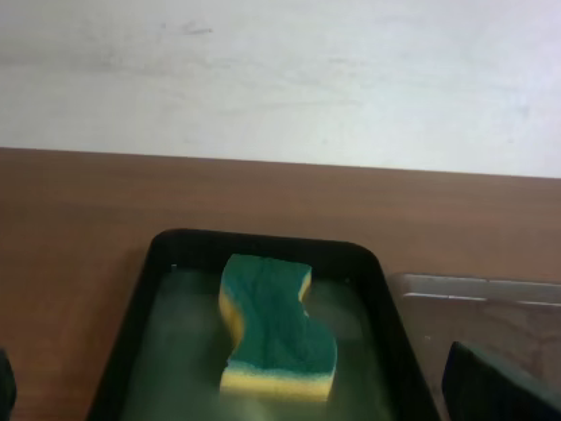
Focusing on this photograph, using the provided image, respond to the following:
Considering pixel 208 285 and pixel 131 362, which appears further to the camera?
pixel 208 285

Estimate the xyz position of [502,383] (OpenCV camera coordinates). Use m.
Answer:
(0.037, 0.030, 0.078)

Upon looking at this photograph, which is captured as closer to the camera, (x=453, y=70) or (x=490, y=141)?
(x=453, y=70)

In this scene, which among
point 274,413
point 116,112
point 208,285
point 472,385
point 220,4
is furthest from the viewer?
point 116,112

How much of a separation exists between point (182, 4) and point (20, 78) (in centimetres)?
23.8

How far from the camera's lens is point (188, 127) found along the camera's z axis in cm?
60.2

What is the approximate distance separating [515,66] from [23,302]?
0.637 m

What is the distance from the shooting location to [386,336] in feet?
1.079

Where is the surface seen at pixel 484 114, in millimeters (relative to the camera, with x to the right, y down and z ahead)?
(279, -133, 636)

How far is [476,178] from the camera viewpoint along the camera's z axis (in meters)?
0.666

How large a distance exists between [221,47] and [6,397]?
53.0 cm

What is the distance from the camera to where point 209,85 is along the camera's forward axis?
0.577m

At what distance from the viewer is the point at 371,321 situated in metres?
0.354

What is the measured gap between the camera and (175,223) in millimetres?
462

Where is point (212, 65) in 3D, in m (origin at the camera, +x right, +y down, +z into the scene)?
(-0.089, -0.188, 0.564)

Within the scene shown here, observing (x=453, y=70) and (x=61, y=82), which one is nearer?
(x=61, y=82)

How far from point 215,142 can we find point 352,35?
0.227 metres

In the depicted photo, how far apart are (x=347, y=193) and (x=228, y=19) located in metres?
0.263

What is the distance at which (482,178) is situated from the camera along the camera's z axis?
0.668m

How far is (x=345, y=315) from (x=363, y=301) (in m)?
0.026

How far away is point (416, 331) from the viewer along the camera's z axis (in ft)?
1.176

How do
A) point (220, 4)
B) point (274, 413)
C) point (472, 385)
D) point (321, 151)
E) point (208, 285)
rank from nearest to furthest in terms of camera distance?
1. point (472, 385)
2. point (274, 413)
3. point (208, 285)
4. point (220, 4)
5. point (321, 151)

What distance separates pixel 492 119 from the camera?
640 millimetres
